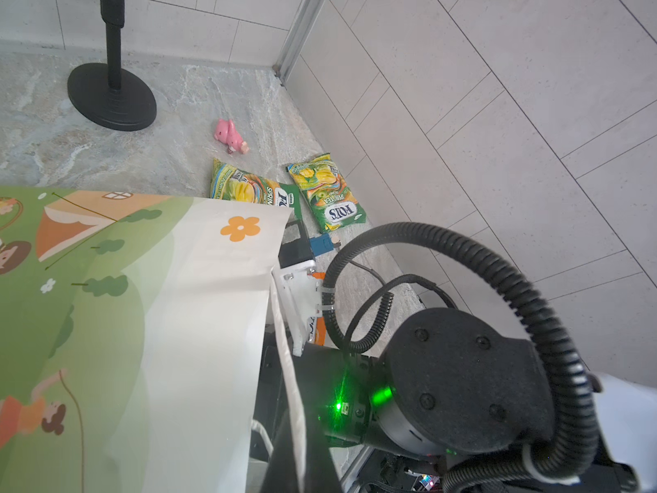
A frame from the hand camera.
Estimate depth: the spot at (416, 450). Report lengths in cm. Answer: 14.0cm
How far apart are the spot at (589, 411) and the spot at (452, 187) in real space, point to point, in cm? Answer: 52.6cm
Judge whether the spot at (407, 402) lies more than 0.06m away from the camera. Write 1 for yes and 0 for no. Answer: 1
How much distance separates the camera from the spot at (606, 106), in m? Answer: 0.438m
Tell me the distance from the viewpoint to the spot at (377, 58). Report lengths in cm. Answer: 59.3cm
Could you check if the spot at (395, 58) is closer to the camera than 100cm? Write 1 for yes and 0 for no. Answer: 1
